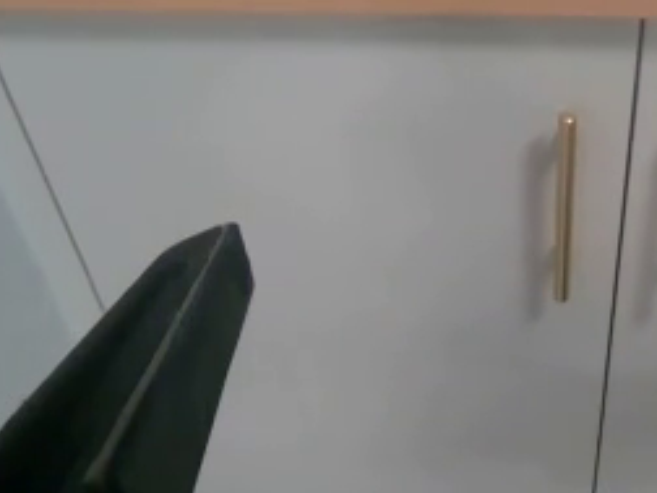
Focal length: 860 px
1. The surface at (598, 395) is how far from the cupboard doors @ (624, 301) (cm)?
10.5 cm
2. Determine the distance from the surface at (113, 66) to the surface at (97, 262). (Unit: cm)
16.8 cm
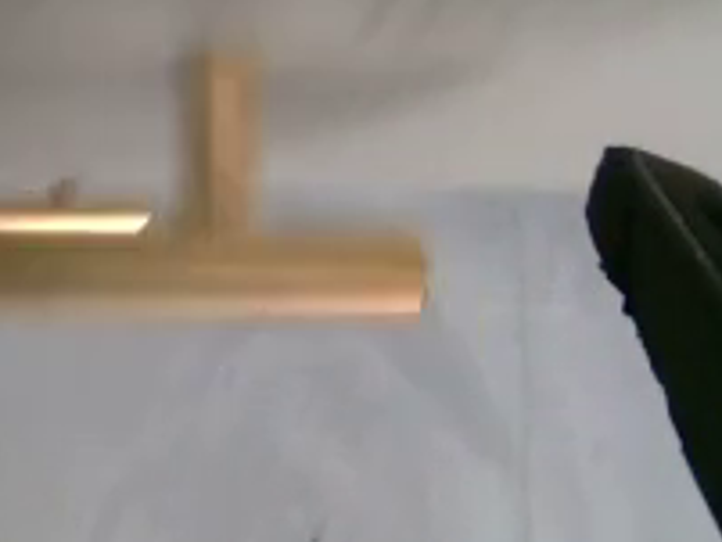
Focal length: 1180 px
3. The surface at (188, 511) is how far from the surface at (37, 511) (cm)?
6.9 cm
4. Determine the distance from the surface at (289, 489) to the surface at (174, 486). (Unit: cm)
5.4 cm
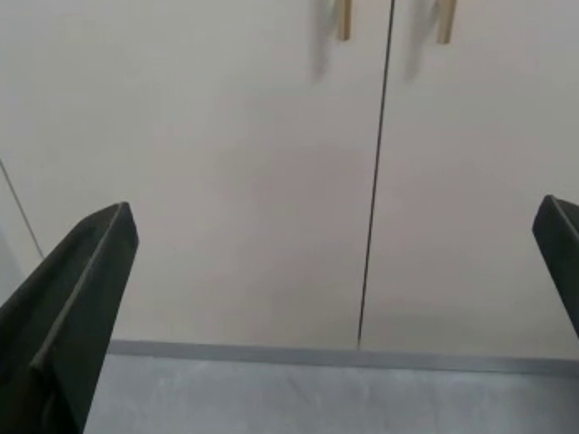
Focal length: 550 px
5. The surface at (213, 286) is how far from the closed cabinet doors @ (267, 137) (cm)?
22.5 cm
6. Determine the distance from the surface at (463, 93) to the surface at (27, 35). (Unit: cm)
37.5 cm
